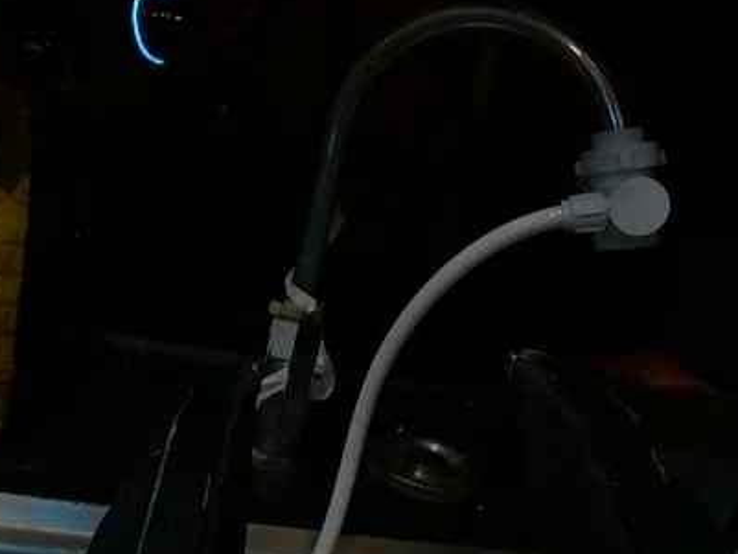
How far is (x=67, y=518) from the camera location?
40.4 cm

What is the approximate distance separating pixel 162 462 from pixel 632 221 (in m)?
0.320

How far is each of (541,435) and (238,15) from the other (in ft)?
1.365

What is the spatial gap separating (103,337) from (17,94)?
6.73 inches

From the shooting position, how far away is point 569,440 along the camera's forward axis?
8.6 centimetres

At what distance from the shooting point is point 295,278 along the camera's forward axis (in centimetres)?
45.0

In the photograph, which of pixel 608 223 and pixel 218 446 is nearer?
pixel 218 446

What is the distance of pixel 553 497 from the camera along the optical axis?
0.299 ft

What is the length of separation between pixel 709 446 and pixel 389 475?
20.8 cm

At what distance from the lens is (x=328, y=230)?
1.454 feet

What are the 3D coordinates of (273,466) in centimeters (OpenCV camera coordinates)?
(-6.1, 11.9, 47.0)

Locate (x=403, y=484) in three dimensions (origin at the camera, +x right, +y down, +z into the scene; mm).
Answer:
(22, 133, 483)

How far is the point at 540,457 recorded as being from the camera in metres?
0.097

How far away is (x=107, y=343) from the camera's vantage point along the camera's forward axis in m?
0.490

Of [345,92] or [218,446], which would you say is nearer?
[218,446]

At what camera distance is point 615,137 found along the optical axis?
0.380 meters

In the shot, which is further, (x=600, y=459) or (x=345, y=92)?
(x=345, y=92)

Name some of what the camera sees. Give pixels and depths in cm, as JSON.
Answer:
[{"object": "curved tap", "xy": [475, 19], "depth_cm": 38.6}]
